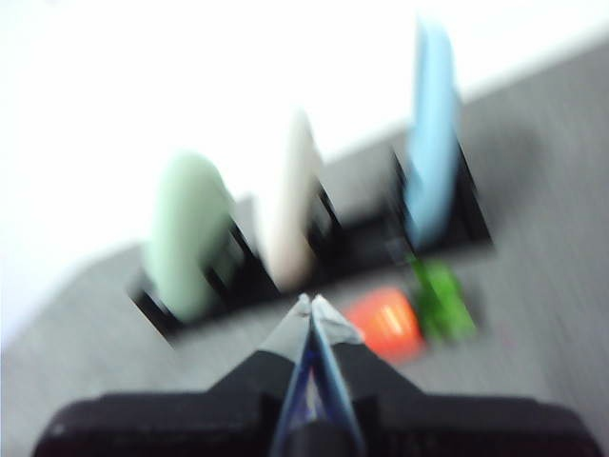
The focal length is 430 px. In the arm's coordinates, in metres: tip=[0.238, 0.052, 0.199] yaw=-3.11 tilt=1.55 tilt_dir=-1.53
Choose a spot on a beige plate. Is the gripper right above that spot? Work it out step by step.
Beige plate: at (290, 214)
Spot straight below the gripper: below the image
Gap right in the image ≈ -0.044 m
Gap up in the image ≈ 0.255 m
Image right, in the arm's axes = (cos(yaw), sin(yaw)) = (cos(-3.11), sin(-3.11)) = (-1.000, -0.032)
Image up, in the arm's axes = (-sin(yaw), cos(yaw)) = (0.032, -1.000)
Move = gap right · image right + gap up · image up = -0.044 · (-1.000, -0.032) + 0.255 · (0.032, -1.000) = (0.052, -0.254) m
Goal = tip + move = (0.238, 0.052) + (0.052, -0.254) = (0.290, -0.202) m
Distance to move = √(0.052² + (-0.254)²) = 0.259 m
Lined up (within 0.02 m)? 0.259 ≥ 0.02, so no
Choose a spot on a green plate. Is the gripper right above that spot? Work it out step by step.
Green plate: at (186, 234)
Spot straight below the gripper: below the image
Gap right in the image ≈ -0.156 m
Gap up in the image ≈ 0.287 m
Image right, in the arm's axes = (cos(yaw), sin(yaw)) = (cos(-3.11), sin(-3.11)) = (-1.000, -0.032)
Image up, in the arm's axes = (-sin(yaw), cos(yaw)) = (0.032, -1.000)
Move = gap right · image right + gap up · image up = -0.156 · (-1.000, -0.032) + 0.287 · (0.032, -1.000) = (0.165, -0.282) m
Goal = tip + move = (0.238, 0.052) + (0.165, -0.282) = (0.403, -0.230) m
Distance to move = √(0.165² + (-0.282)²) = 0.327 m
Lined up (within 0.02 m)? 0.327 ≥ 0.02, so no
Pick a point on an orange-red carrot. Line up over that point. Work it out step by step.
Orange-red carrot: at (386, 324)
Spot straight below the gripper: below the image
Gap right in the image ≈ 0.002 m
Gap up in the image ≈ 0.168 m
Image right, in the arm's axes = (cos(yaw), sin(yaw)) = (cos(-3.11), sin(-3.11)) = (-1.000, -0.032)
Image up, in the arm's axes = (-sin(yaw), cos(yaw)) = (0.032, -1.000)
Move = gap right · image right + gap up · image up = 0.002 · (-1.000, -0.032) + 0.168 · (0.032, -1.000) = (0.003, -0.168) m
Goal = tip + move = (0.238, 0.052) + (0.003, -0.168) = (0.241, -0.116) m
Distance to move = √(0.003² + (-0.168)²) = 0.168 m
Lined up to begin with (within 0.02 m)? 0.168 ≥ 0.02, so no
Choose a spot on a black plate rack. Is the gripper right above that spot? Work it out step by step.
Black plate rack: at (356, 238)
Spot straight below the gripper: below the image
Gap right in the image ≈ -0.008 m
Gap up in the image ≈ 0.375 m
Image right, in the arm's axes = (cos(yaw), sin(yaw)) = (cos(-3.11), sin(-3.11)) = (-1.000, -0.032)
Image up, in the arm's axes = (-sin(yaw), cos(yaw)) = (0.032, -1.000)
Move = gap right · image right + gap up · image up = -0.008 · (-1.000, -0.032) + 0.375 · (0.032, -1.000) = (0.020, -0.375) m
Goal = tip + move = (0.238, 0.052) + (0.020, -0.375) = (0.258, -0.323) m
Distance to move = √(0.020² + (-0.375)²) = 0.376 m
Lined up (within 0.02 m)? 0.376 ≥ 0.02, so no
